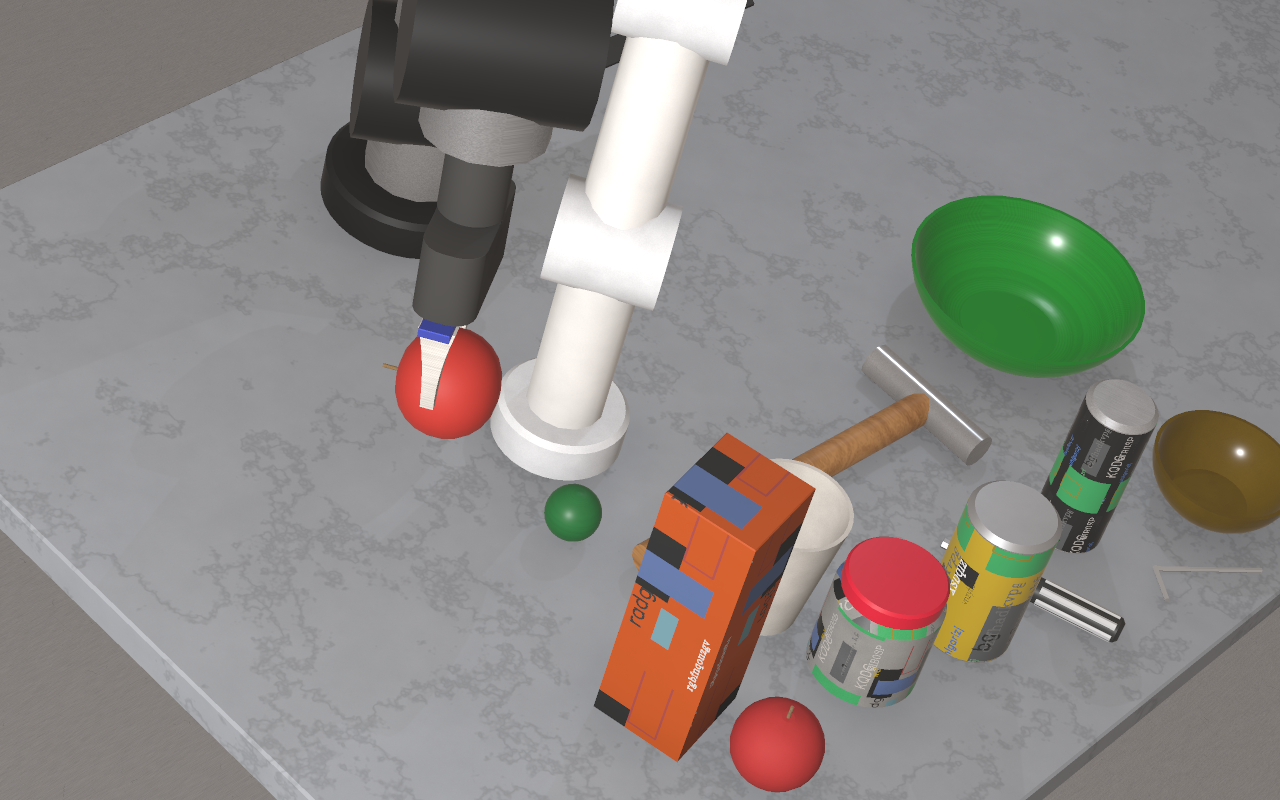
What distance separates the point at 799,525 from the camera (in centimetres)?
195.0

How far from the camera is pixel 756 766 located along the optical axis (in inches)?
78.51

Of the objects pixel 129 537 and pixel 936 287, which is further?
pixel 936 287

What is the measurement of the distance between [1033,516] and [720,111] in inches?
22.19

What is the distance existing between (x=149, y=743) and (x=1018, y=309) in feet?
3.522

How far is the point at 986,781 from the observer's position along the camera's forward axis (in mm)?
2074

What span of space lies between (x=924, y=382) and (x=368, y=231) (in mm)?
425

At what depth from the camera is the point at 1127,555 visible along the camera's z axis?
2.256 meters

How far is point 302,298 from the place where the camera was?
225.2 centimetres

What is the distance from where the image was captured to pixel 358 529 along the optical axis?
210.7 centimetres

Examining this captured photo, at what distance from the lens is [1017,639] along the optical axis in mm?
2172

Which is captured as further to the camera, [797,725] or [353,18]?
[353,18]

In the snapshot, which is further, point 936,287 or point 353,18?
point 353,18

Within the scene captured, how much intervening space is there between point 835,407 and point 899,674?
11.40 inches

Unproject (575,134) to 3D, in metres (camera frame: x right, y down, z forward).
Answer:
(-0.051, -0.209, 2.450)

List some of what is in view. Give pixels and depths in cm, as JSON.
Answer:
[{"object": "hex key", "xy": [1197, 569], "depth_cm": 225.7}, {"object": "ball", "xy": [573, 512], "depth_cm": 211.5}]

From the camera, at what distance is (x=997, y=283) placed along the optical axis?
95.61 inches

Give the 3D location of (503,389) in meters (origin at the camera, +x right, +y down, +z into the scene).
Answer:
(-0.096, -0.007, 2.183)
